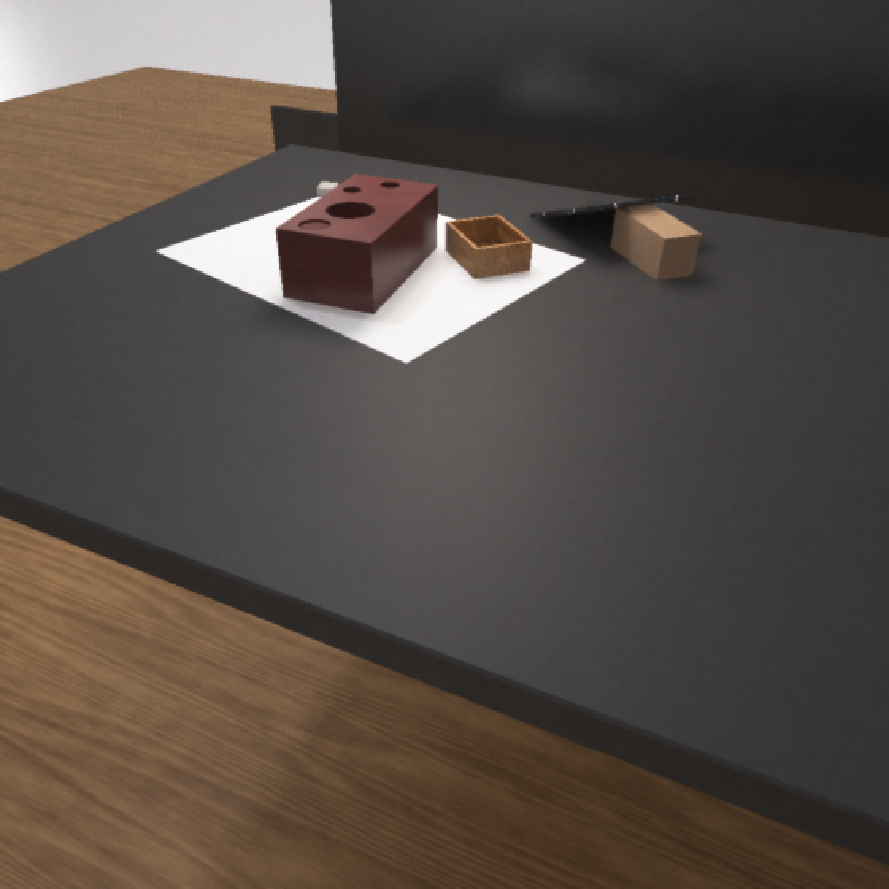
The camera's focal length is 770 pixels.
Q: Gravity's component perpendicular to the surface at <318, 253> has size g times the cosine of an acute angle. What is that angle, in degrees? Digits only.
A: 90
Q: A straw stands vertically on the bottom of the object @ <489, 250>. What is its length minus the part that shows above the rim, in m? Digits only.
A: 0.03
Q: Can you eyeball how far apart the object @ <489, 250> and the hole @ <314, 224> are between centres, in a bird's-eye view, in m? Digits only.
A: 0.19
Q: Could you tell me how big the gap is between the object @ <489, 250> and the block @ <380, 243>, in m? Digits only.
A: 0.01
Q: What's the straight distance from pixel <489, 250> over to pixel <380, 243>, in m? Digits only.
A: 0.13
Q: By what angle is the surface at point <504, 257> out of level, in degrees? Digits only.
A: 90
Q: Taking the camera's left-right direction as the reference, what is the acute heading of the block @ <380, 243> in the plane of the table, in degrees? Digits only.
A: 71
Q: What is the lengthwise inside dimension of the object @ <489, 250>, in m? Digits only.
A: 0.07
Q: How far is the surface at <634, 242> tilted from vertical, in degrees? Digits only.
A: 0
